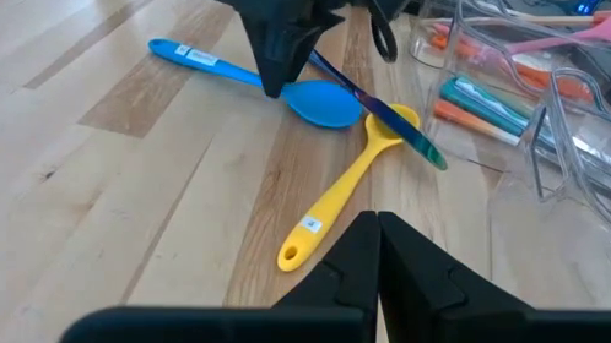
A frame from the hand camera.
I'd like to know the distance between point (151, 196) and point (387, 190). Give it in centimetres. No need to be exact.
The vector from point (151, 196) to point (387, 190) has a length of 16 cm.
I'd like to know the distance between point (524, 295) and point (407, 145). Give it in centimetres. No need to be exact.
The vector from point (524, 295) to point (407, 145) has a length of 15 cm.
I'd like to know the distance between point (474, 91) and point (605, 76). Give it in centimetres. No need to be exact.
The vector from point (474, 91) to point (605, 76) has a length of 20 cm.
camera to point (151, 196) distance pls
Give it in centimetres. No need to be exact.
The scene depth at point (151, 196) is 25 cm.
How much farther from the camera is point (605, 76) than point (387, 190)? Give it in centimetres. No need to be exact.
Relative to point (387, 190), point (605, 76) is further back by 16 cm.
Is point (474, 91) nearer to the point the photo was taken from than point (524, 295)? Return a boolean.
False
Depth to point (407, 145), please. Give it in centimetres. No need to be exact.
The estimated depth of point (407, 145) from the camera is 34 cm.
